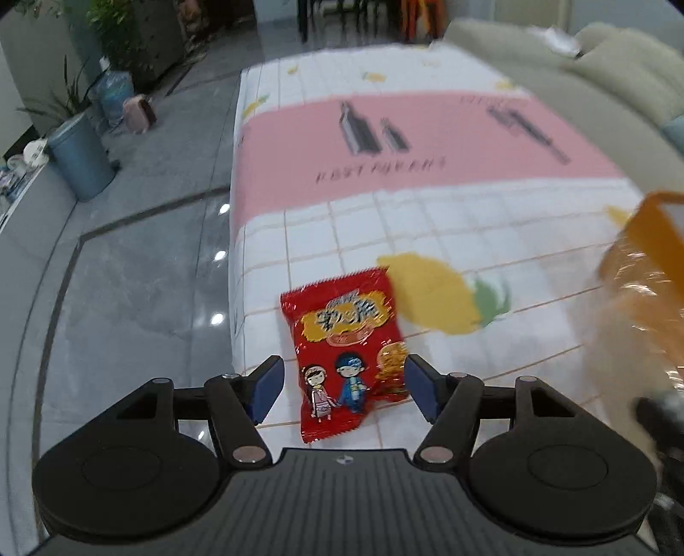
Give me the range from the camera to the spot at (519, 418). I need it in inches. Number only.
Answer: 2.7
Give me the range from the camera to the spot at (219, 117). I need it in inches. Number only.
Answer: 54.2
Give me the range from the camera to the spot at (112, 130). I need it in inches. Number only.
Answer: 64.1
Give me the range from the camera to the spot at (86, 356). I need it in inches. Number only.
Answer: 26.5
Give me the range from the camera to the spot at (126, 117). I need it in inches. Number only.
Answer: 53.3
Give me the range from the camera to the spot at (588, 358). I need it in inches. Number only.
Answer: 7.9
